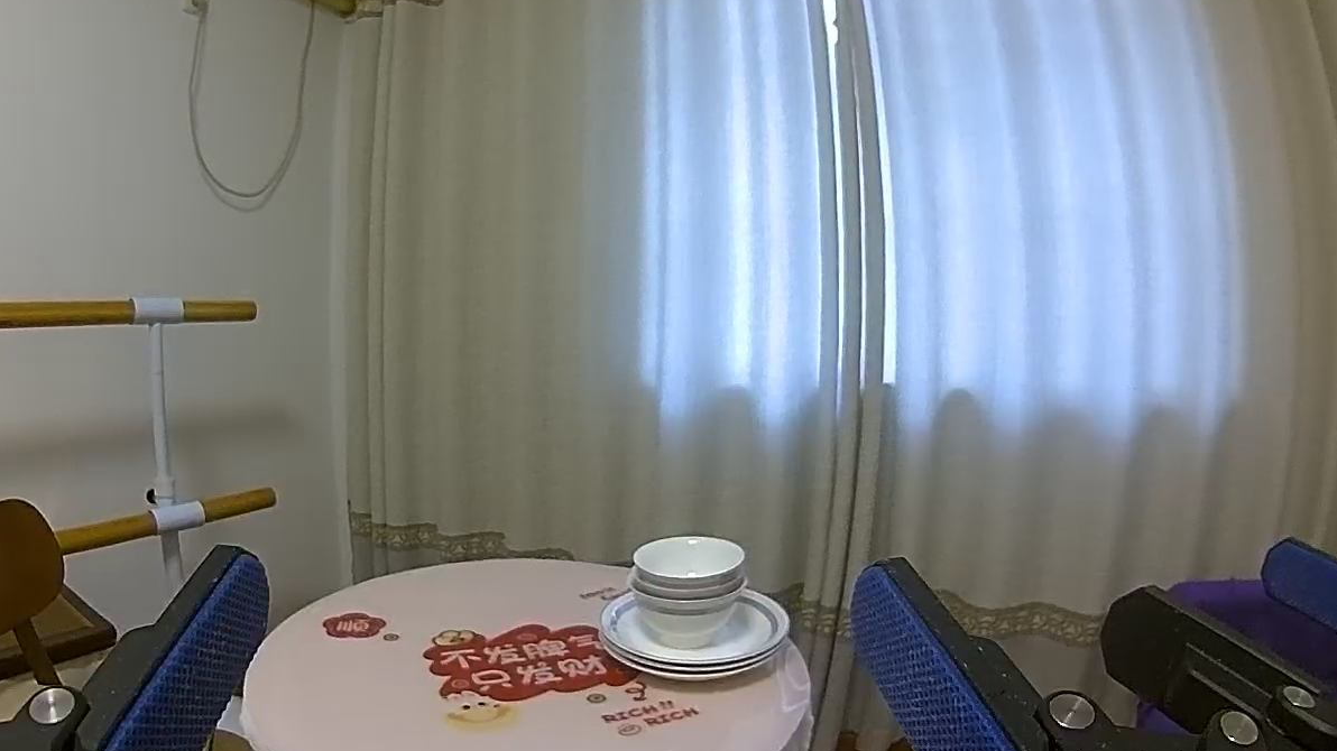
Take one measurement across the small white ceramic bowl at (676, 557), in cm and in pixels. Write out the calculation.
Actual span ≈ 12.2 cm
Opposite edges: (633, 562), (744, 562)
Apparent span = 744 − 633 = 111 px
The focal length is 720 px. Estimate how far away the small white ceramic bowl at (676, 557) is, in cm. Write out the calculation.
Depth = focal length × actual span ÷ apparent span = 720 × 12.2 ÷ 111 = 79.1 cm
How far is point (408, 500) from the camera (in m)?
2.040
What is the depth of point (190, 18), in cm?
164.5
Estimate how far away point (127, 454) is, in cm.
159.1
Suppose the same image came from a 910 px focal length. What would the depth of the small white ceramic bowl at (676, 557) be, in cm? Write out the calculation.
Depth = focal length × actual span ÷ apparent span = 910 × 12.2 ÷ 111 = 100.0 cm
